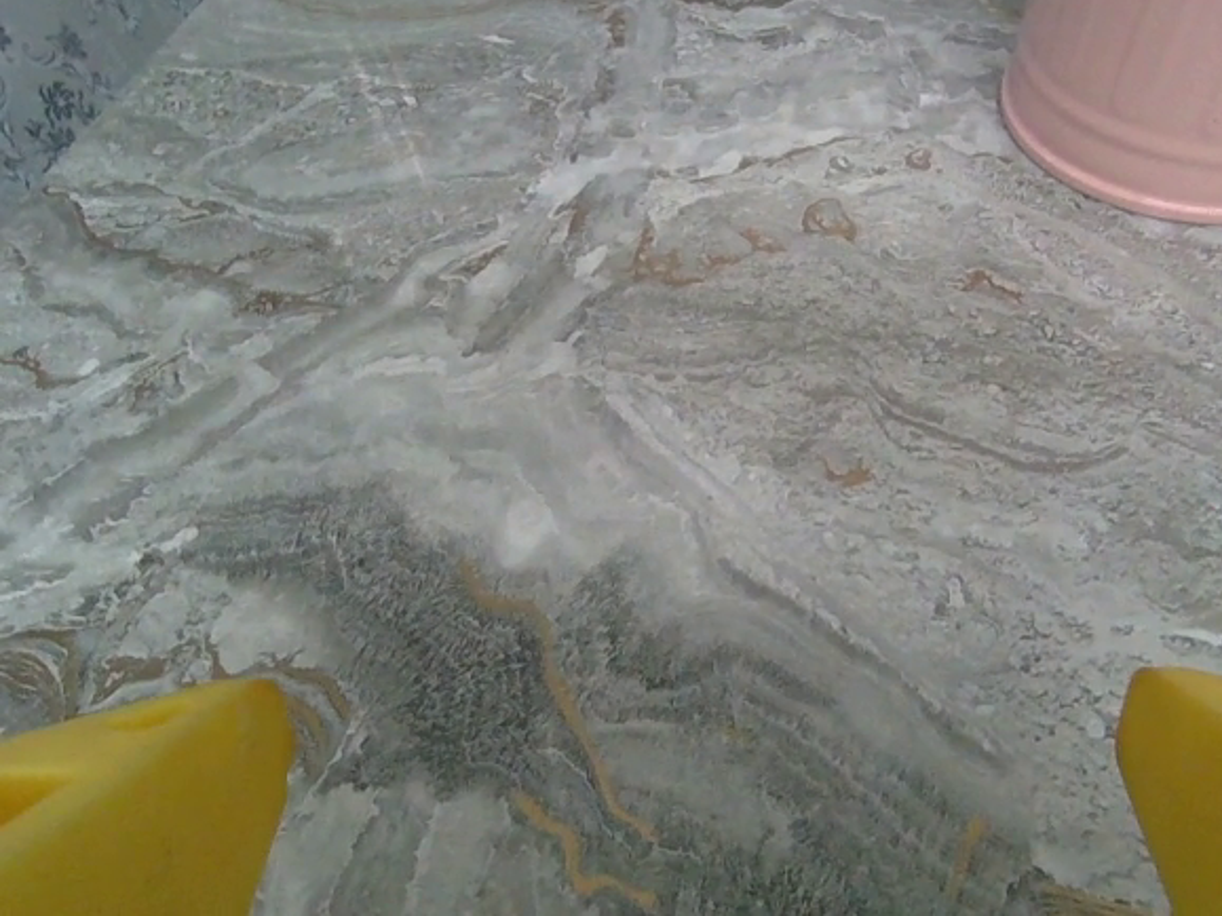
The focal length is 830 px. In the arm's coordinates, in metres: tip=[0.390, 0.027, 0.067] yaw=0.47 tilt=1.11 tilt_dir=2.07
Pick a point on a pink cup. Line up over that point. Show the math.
Pink cup: pixel (1193, 53)
Going straight down, the gripper lands at: (715, 821)
Gap right in the image: about 0.103 m
Gap up in the image: about 0.135 m
Image right, in the arm's axes = (cos(yaw), sin(yaw)) = (cos(0.47), sin(0.47)) = (0.892, 0.453)
Image up, in the arm's axes = (-sin(yaw), cos(yaw)) = (-0.453, 0.892)
Move = gap right * image right + gap up * image up = 0.103 * (0.892, 0.453) + 0.135 * (-0.453, 0.892) = (0.031, 0.167) m
Target = tip + move = (0.390, 0.027) + (0.031, 0.167) = (0.421, 0.194) m
Distance to move = sqrt(0.031^2 + 0.167^2) = 0.170 m
Lined up to begin with (within 0.02 m)? 0.170 >= 0.02, so no
